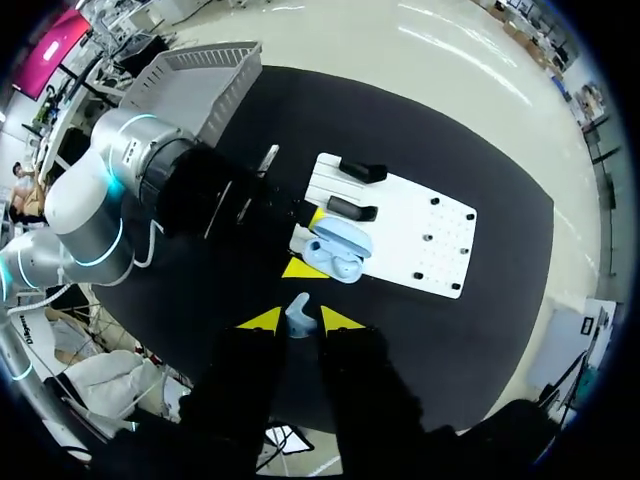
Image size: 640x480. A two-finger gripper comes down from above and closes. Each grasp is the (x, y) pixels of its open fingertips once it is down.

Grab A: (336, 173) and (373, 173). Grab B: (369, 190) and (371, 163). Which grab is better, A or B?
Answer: B

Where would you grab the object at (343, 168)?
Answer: [[358, 189], [362, 161]]

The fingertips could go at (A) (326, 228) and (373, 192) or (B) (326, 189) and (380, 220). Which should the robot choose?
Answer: B

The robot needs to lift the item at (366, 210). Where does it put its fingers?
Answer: [[327, 195], [372, 226]]

